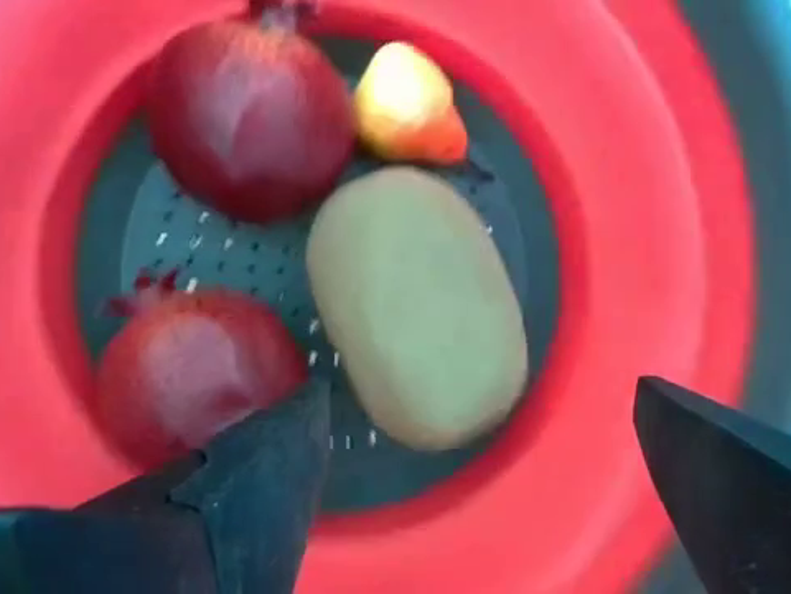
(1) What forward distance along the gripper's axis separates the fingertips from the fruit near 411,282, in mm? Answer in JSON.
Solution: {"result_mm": 20}
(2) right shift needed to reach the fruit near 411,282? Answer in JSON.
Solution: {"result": false}
